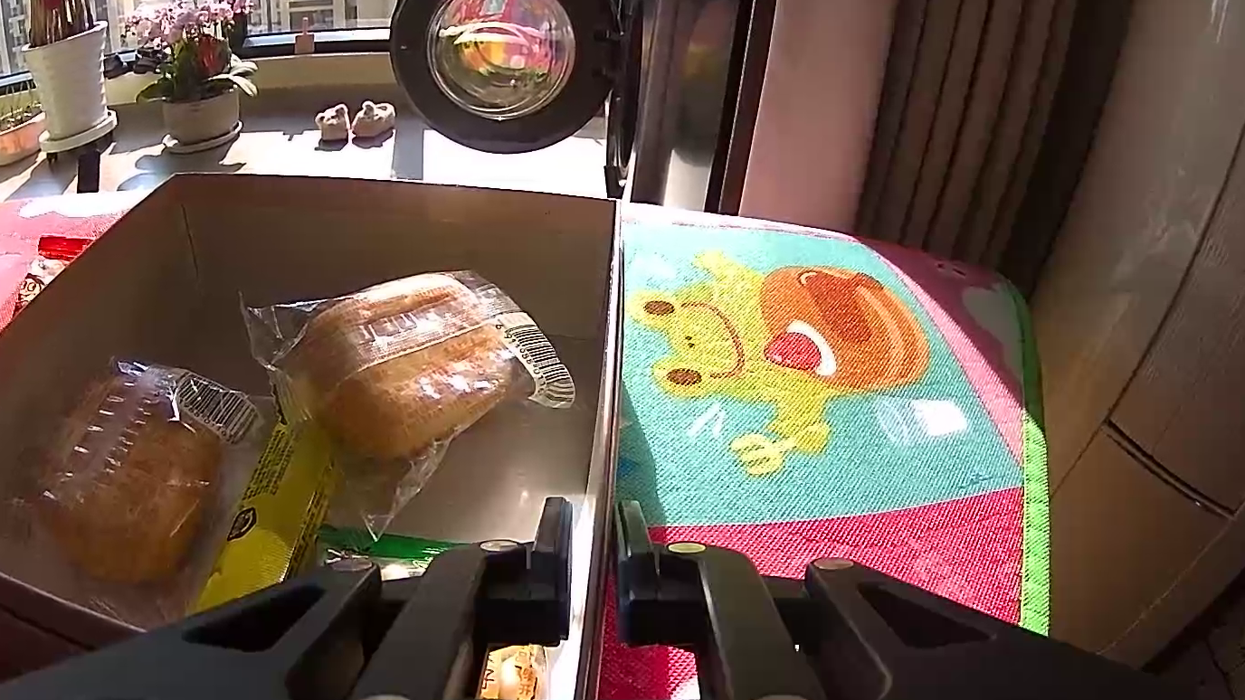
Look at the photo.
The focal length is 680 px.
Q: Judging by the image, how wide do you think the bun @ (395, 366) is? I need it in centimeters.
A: About 6.4 cm.
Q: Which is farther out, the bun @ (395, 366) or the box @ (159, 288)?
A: The box.
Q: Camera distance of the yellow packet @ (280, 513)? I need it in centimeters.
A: About 17.4 cm.
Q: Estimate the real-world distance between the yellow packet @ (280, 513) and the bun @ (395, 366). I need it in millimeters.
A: About 55 mm.
